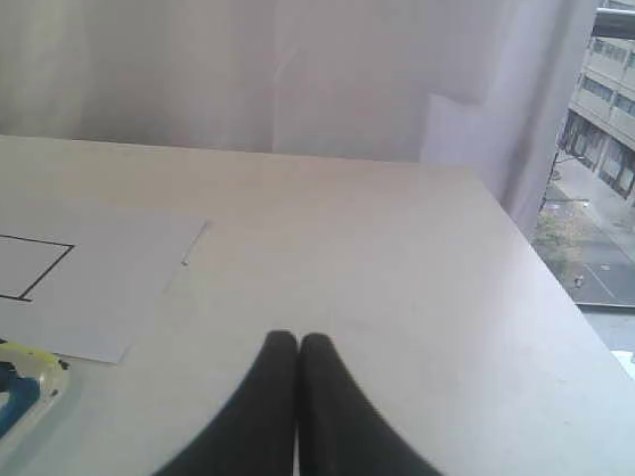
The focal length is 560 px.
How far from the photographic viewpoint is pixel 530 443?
367 millimetres

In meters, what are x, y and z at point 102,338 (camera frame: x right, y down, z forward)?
(-0.161, 0.075, 0.419)

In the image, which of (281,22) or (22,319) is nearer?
(22,319)

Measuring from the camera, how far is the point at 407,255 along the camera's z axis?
1.821 feet

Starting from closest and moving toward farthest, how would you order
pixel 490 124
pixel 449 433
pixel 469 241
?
pixel 449 433
pixel 469 241
pixel 490 124

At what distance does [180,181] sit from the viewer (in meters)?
0.67

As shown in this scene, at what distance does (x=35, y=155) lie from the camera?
0.70 metres

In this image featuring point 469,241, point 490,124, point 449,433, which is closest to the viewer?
point 449,433

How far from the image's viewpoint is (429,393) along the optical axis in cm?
39.7

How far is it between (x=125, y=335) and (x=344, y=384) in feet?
1.22

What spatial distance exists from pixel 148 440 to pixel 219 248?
8.92 inches

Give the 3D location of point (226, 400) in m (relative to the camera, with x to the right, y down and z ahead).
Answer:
(-0.013, 0.023, 0.080)

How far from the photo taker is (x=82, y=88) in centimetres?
70.6

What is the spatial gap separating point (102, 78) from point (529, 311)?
0.57 metres

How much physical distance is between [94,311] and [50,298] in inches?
1.60

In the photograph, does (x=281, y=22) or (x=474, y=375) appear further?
(x=281, y=22)

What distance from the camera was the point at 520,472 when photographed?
0.35m

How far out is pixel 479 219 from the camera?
0.63 metres

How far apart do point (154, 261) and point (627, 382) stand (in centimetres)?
39.2

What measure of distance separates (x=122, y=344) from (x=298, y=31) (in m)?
0.45

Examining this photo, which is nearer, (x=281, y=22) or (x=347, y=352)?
(x=347, y=352)

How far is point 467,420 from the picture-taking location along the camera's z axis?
0.38 metres

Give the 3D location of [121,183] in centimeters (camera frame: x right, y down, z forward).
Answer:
(-22.9, -6.3, 64.7)
